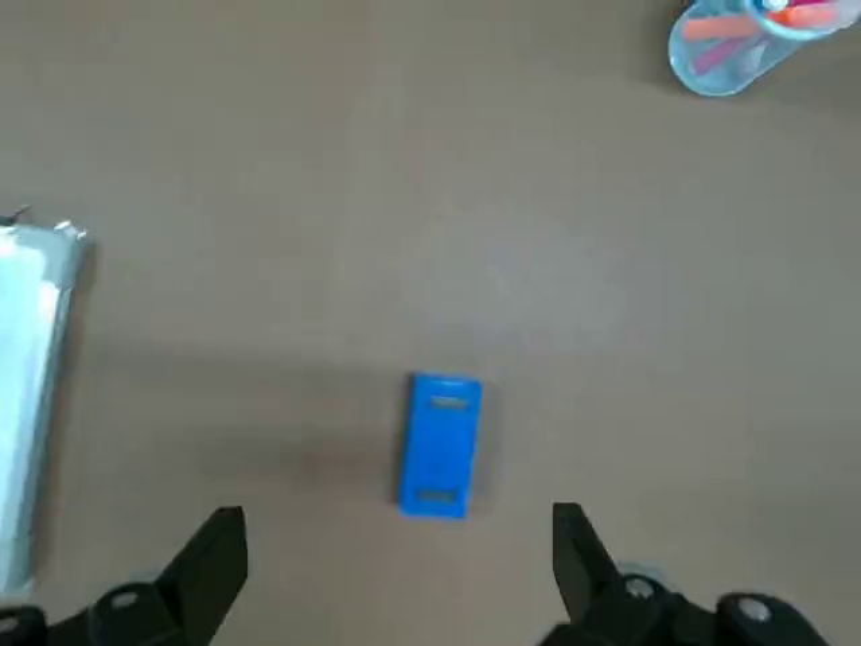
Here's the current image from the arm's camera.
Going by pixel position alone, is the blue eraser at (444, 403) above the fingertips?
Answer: Yes.
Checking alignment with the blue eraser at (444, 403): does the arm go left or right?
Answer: Looks like right.
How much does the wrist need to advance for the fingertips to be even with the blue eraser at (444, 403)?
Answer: Roughly 24 centimeters ahead of the tips.
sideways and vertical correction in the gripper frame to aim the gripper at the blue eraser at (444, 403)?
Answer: Shift 2 centimeters to the right and 3 centimeters down.
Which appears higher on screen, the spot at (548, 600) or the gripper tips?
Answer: In the picture, the gripper tips appear higher than the spot at (548, 600).
